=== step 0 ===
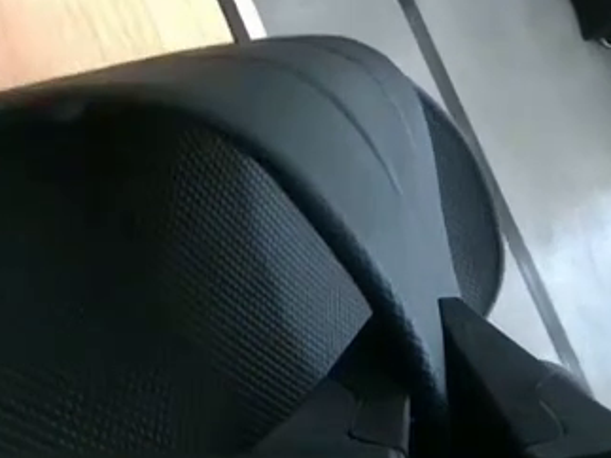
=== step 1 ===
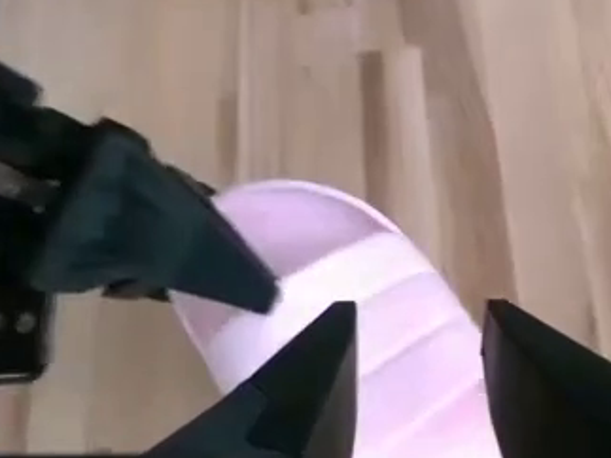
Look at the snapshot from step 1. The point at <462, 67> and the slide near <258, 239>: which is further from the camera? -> the point at <462, 67>
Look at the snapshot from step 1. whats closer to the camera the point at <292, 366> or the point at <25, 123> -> the point at <292, 366>
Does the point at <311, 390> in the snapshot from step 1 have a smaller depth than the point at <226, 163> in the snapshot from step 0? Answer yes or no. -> yes
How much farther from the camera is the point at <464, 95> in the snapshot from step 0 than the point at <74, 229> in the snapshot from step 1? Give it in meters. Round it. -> 1.6 m
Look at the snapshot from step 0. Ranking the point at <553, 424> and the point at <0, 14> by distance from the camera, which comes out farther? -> the point at <0, 14>
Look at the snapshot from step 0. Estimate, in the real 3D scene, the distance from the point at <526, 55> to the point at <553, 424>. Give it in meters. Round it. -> approximately 2.3 m
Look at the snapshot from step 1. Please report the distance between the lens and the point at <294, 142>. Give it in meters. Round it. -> approximately 0.4 m
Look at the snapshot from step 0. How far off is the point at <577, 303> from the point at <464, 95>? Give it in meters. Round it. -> approximately 0.7 m
